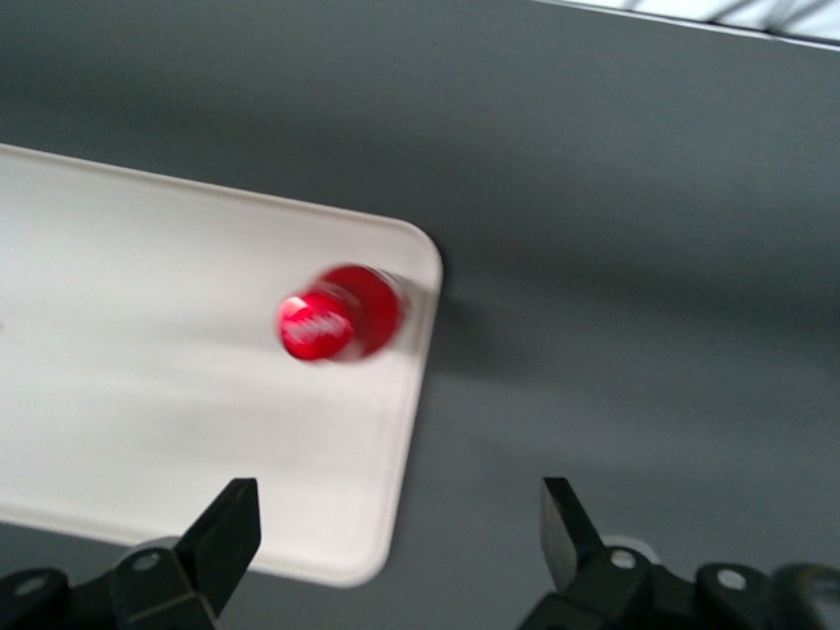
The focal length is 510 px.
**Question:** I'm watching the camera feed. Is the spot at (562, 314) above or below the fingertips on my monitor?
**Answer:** above

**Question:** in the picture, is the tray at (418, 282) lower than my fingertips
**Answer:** no

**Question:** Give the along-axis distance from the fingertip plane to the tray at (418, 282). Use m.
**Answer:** 0.216 meters

